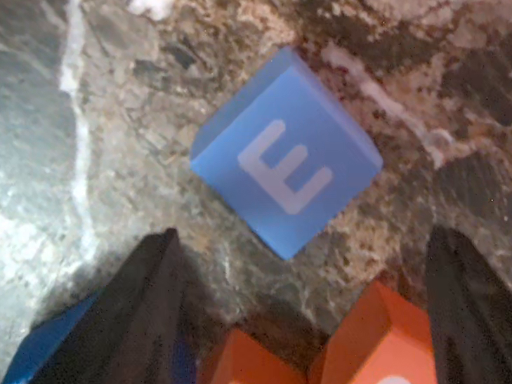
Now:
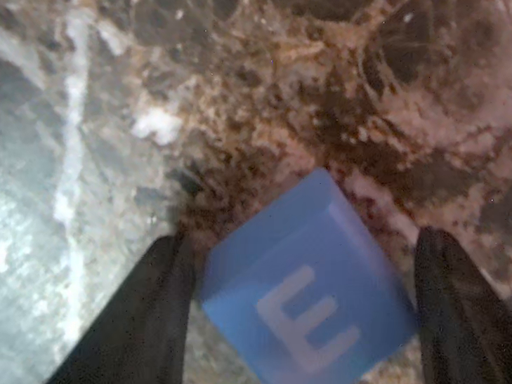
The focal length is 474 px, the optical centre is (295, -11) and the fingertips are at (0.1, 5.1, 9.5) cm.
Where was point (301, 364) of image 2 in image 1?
[283, 207]
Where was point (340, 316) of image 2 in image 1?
[313, 161]
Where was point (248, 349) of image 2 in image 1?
[237, 199]
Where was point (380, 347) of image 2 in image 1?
[350, 186]
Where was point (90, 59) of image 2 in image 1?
out of view
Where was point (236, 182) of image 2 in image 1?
[224, 54]
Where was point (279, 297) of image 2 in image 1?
[257, 149]
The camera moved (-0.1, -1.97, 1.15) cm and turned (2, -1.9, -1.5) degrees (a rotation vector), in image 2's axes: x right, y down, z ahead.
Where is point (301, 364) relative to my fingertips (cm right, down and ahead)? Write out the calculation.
In image 1: (283, 207)
Lens distortion: small
With the camera's turn undone = (283, 207) rotated by (-2, 1.9, 1.5) degrees = (293, 227)
Shift in y = 227 − 364 = -137 px
Pixels from centre = 227 − (-11) = 238 px
Depth = (focal length × move down − pixels from centre × move ahead) / shift = (474 × (-1.97) − 238 × 1.15) / (-137) = (-933.78 − 273.7) / (-137) = -1207.48 / (-137) = 8.8 cm
Right of the camera ≈ 0.1 cm
Down from the camera ≈ 6.5 cm
From the fingertips = (right, down, depth) − fingertips = (0.1, 6.5, 8.8) − (0.1, 5.1, 9.5) = (0.0, 1.4, -0.7) cm
Would the fingertips close on that exact spot? yes
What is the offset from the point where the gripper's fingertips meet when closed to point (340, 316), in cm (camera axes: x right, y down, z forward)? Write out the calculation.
In image 1: (313, 161)
Lens distortion: small
With the camera's turn undone = (313, 161) rotated by (-2, 1.9, 1.5) degrees = (324, 181)
Shift in y = 181 − 316 = -135 px
Pixels from centre = 181 − (-11) = 192 px
Depth = (focal length × move down − pixels from centre × move ahead) / shift = (474 × (-1.97) − 192 × 1.15) / (-135) = (-933.78 − 220.8) / (-135) = -1154.58 / (-135) = 8.6 cm
Right of the camera ≈ 0.8 cm
Down from the camera ≈ 5.5 cm
From the fingertips = (right, down, depth) − fingertips = (0.8, 5.5, 8.6) − (0.1, 5.1, 9.5) = (0.7, 0.4, -0.9) cm
Would the fingertips close on that exact spot? yes
